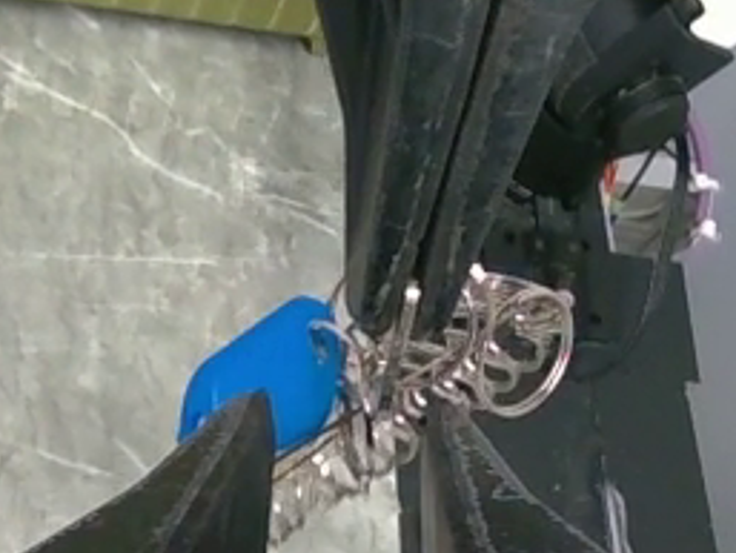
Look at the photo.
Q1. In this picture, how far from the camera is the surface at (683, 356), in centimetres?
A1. The surface at (683, 356) sits about 55.1 cm away.

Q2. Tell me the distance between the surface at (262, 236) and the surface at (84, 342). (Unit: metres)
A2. 0.096 m or so.

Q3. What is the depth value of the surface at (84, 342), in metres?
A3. Estimated at 0.465 m.

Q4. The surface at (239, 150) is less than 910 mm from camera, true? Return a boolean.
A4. true

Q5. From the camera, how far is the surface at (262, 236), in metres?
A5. 0.514 m from the camera.

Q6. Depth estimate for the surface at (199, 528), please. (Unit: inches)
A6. The depth is 3.9 in.

